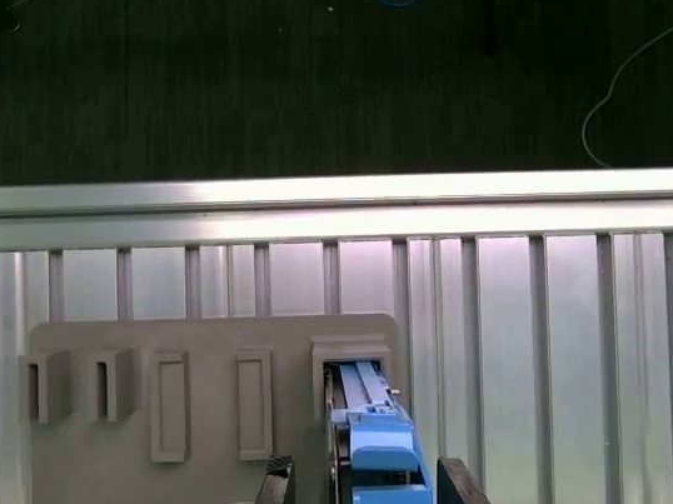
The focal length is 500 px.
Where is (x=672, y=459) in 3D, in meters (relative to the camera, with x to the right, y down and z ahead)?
(0.195, 0.120, 0.282)

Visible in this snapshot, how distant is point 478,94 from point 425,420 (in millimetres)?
978

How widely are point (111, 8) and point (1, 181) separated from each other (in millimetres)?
459

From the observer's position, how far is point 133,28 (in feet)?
3.611

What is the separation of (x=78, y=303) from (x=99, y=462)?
0.090m

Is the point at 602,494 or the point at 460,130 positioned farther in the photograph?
the point at 460,130

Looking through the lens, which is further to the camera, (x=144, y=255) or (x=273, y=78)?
(x=273, y=78)

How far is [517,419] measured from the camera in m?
0.282

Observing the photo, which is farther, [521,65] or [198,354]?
[521,65]

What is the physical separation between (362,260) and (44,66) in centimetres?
113.2

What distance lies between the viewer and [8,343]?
0.279 metres

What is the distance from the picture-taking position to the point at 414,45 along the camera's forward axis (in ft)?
3.647

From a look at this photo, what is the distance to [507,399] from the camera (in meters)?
0.282

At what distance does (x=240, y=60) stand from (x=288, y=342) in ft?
3.190

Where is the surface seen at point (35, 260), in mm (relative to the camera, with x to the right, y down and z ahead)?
(-173, 5, 282)

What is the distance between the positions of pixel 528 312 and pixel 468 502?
190 millimetres

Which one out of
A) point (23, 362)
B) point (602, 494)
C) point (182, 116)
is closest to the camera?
point (23, 362)

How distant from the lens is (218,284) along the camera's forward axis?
0.927 ft

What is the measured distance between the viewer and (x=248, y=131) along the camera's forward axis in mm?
1093

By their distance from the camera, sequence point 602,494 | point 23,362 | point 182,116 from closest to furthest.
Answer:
point 23,362 → point 602,494 → point 182,116

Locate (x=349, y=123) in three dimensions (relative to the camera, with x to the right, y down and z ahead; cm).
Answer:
(2.9, -28.4, 109.7)

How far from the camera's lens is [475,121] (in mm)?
1104

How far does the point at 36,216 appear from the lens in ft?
0.929
